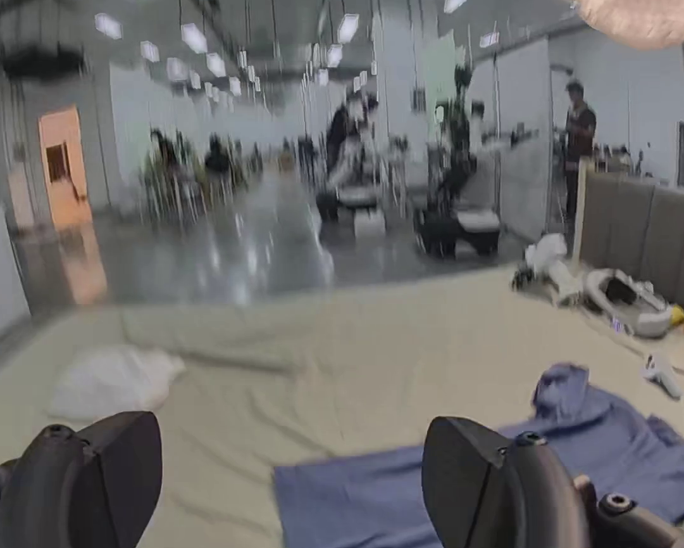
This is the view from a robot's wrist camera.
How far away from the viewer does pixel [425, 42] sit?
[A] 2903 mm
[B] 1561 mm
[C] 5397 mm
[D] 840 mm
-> [C]
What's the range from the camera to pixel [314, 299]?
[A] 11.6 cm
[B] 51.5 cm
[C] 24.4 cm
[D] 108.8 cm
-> [D]
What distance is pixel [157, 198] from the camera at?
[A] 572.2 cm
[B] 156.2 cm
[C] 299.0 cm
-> [A]
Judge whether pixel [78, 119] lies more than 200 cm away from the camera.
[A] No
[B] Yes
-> [B]
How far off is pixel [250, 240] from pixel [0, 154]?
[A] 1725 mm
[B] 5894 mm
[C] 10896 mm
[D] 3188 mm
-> [B]
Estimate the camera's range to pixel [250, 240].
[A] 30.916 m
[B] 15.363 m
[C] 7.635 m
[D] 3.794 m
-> [D]
